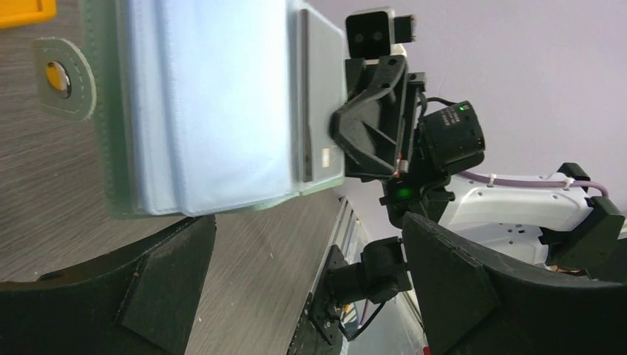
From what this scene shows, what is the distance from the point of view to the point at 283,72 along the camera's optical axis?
5.80 inches

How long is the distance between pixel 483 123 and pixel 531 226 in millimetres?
327

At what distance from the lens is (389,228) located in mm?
850

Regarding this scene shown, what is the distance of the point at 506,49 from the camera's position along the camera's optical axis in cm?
63.3

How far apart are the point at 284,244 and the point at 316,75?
0.376m

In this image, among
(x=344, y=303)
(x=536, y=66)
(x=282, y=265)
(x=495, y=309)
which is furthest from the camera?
(x=536, y=66)

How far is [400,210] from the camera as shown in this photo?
1.210ft

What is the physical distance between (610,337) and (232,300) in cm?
36.3

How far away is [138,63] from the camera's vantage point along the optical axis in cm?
9.1

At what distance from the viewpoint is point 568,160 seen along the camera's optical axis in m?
0.686

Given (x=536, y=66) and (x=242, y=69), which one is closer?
(x=242, y=69)

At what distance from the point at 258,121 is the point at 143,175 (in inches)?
2.14

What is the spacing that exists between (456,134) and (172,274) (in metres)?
0.291

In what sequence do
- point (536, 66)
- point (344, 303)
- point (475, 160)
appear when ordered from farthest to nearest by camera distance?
1. point (536, 66)
2. point (344, 303)
3. point (475, 160)

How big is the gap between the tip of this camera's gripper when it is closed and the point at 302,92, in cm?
6.3

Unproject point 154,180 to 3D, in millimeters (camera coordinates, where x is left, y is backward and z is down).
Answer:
(48, -96, 1)

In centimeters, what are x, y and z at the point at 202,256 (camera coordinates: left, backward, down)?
(4.6, -13.3, 3.3)

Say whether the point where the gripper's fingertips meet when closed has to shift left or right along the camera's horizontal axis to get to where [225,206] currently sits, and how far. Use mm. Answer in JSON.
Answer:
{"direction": "left", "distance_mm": 30}

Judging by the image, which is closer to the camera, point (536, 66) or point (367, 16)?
point (367, 16)

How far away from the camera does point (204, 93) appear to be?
11.1 centimetres

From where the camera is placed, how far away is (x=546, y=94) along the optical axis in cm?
64.8

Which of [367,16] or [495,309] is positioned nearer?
[495,309]

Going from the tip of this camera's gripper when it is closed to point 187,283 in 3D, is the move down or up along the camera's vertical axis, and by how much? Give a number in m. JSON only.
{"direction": "down", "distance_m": 0.020}

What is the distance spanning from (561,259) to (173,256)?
495 millimetres

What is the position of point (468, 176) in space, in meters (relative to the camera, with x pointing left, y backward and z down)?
(-0.189, -0.388, -0.002)

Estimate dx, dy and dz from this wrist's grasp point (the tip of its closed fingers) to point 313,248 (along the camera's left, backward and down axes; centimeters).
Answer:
(-0.2, -43.2, 11.0)

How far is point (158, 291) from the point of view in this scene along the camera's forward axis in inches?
3.72
